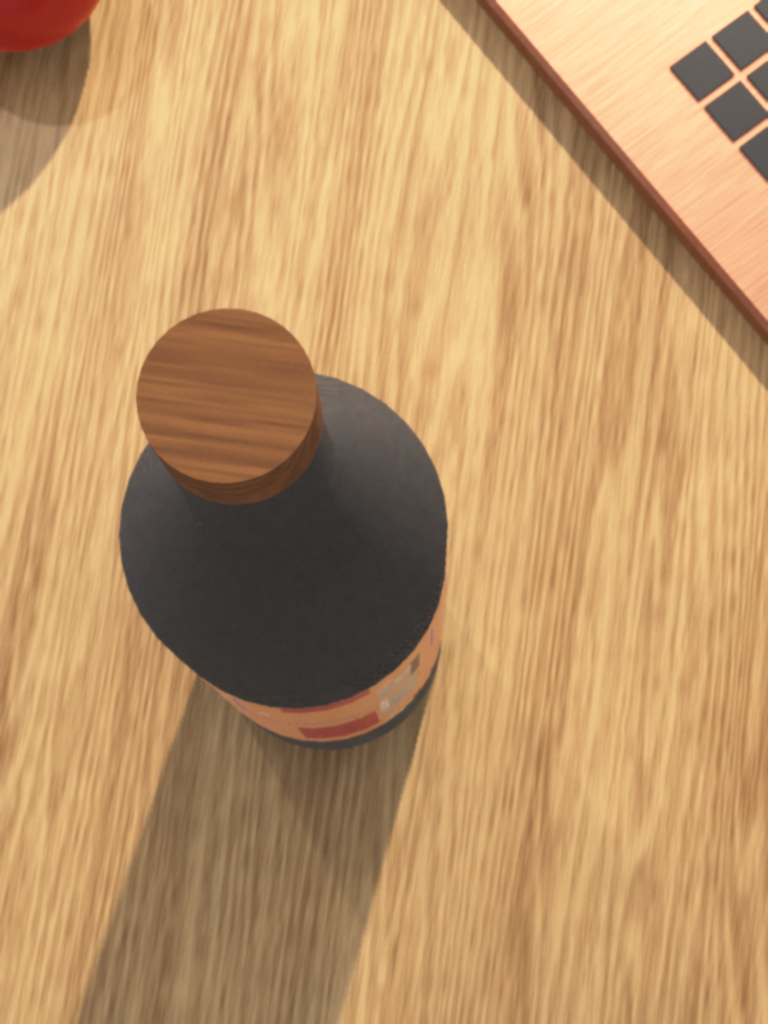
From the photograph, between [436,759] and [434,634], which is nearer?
[434,634]

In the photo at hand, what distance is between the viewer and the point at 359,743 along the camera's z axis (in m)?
0.57

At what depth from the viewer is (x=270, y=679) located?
0.39 metres

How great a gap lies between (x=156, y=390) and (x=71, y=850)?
1.043 feet

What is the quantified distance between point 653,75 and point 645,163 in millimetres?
33

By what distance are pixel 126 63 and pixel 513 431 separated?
19.5cm

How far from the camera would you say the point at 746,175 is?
0.60m

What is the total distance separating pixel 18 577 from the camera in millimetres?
588

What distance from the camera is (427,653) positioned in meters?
0.47

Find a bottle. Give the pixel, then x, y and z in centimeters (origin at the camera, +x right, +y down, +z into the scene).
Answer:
[284,533], at (-1.9, 0.4, 33.0)

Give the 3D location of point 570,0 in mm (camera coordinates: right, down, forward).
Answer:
(66, -181, 613)

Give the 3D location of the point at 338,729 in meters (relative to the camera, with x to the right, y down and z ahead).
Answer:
(-0.013, 0.063, 0.497)

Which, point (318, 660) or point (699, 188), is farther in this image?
point (699, 188)

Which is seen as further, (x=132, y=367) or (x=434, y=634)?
(x=132, y=367)

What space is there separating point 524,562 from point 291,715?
15.9 cm

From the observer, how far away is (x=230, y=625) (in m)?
0.37

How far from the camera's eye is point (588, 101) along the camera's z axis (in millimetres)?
605

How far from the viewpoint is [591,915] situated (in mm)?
560
